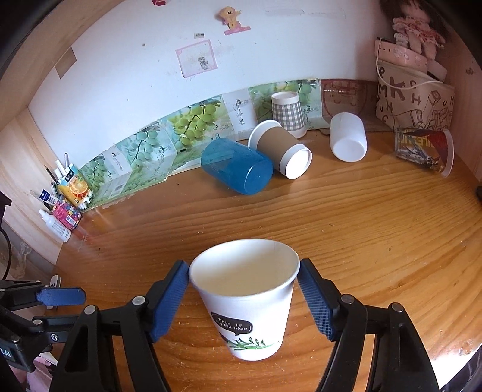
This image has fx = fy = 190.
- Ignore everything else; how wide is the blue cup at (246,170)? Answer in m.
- 0.063 m
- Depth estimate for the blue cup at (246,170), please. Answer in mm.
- 234 mm
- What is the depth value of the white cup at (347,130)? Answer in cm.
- 23.9 cm
